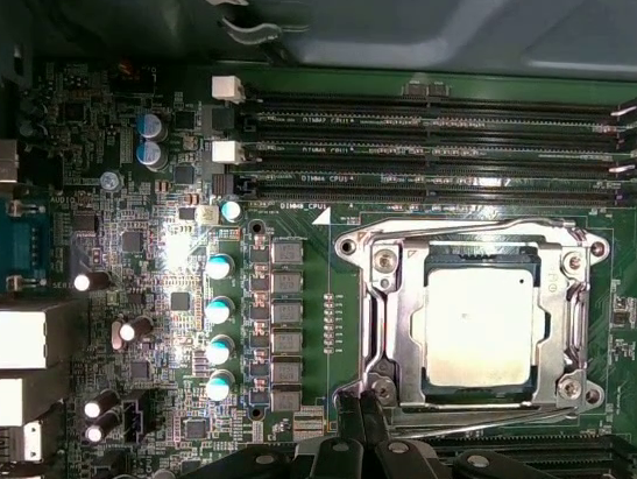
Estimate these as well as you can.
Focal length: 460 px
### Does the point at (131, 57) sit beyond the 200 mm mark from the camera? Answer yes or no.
no

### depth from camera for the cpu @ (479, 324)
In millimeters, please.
162 mm or so.

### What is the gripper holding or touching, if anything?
The gripper's tips are at the lower left corner of the metal socket frame, and they seem to be touching it or its lever.

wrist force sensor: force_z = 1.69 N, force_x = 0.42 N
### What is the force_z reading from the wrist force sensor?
1.69 N

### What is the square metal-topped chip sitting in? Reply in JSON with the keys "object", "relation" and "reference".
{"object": "square metal-topped chip", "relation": "in", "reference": "metal socket frame"}

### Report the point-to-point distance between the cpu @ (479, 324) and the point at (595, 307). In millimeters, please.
roughly 51 mm

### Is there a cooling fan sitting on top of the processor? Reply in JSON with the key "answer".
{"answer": "no"}

